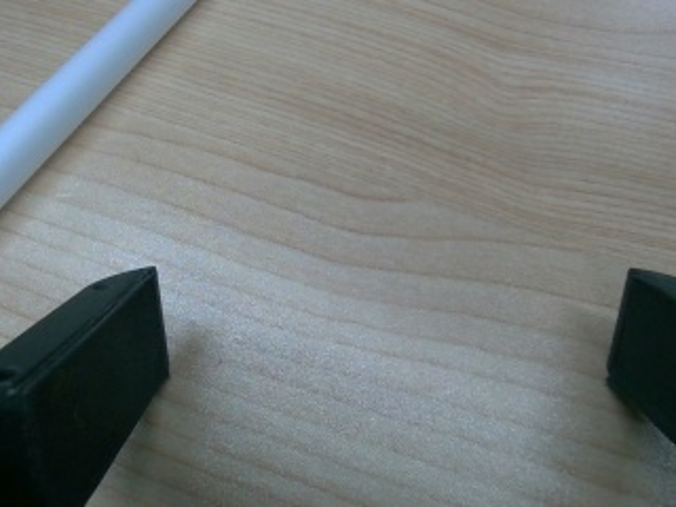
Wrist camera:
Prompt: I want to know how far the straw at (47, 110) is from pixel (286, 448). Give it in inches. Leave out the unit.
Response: 4.1

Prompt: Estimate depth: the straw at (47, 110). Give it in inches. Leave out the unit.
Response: 4.7

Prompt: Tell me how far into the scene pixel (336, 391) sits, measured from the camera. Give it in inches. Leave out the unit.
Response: 3.8

